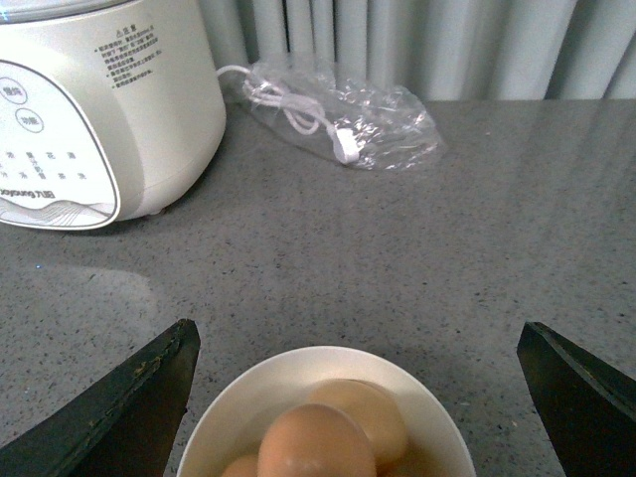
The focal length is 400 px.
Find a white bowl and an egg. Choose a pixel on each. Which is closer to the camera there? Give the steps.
White bowl: pixel (231, 429), depth ≈ 17.8 cm
Egg: pixel (312, 441), depth ≈ 12.8 cm
Compare the depths: 12.8 < 17.8
Closer: egg
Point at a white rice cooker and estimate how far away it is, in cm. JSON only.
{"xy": [113, 109], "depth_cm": 25.8}
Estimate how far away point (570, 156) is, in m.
0.390
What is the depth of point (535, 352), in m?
0.093
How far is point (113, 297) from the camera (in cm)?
28.6
